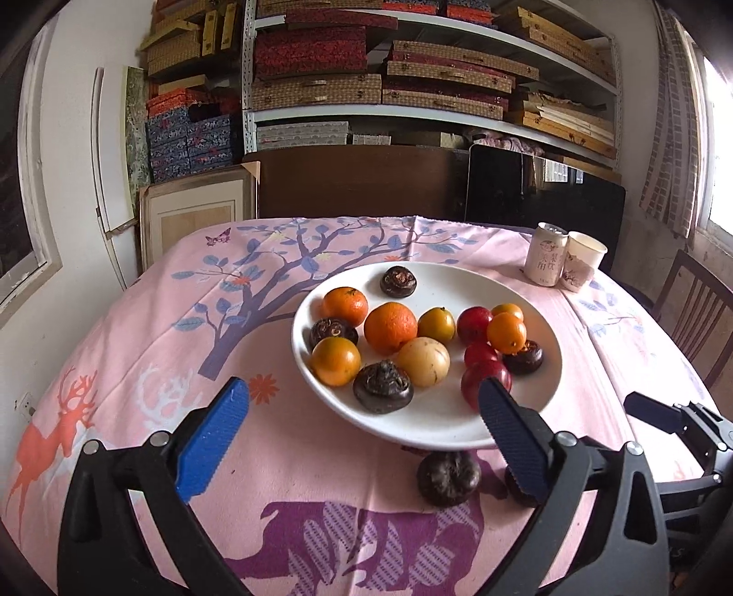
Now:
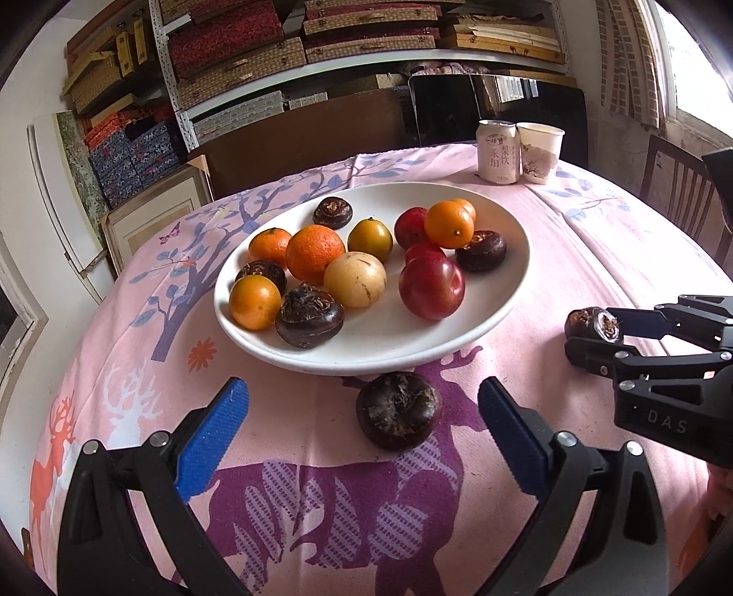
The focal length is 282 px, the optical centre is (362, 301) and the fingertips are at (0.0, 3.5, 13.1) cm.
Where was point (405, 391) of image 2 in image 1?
[459, 464]
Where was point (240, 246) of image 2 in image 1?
[312, 291]
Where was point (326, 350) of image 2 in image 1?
[395, 420]
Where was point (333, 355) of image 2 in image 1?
[401, 425]
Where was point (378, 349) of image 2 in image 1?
[437, 428]
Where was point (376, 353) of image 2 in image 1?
[437, 431]
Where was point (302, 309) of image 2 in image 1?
[385, 383]
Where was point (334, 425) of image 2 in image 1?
[391, 480]
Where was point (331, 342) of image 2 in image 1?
[399, 413]
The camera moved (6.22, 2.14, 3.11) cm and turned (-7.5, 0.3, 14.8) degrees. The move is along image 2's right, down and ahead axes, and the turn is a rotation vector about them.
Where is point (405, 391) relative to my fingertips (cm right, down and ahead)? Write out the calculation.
Same point in image 1: (459, 464)
Lens distortion: too large to triangulate
Estimated depth ≈ 13.1 cm
Right of the camera ≈ 2.1 cm
Down from the camera ≈ 4.3 cm
From the fingertips = (right, down, depth) − fingertips = (2.1, 4.3, 13.1) − (0.0, 3.5, 13.1) = (2.1, 0.8, 0.0) cm
Would the fingertips close on that exact spot? maybe
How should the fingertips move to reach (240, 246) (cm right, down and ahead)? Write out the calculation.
Same point in image 1: (312, 291)
Lens distortion: too large to triangulate
Estimated depth ≈ 25.5 cm
Right of the camera ≈ -12.0 cm
Down from the camera ≈ -5.4 cm
From the fingertips = (right, down, depth) − fingertips = (-12.0, -5.4, 25.5) − (0.0, 3.5, 13.1) = (-12.0, -8.9, 12.4) cm
Would the fingertips close on that exact spot? no
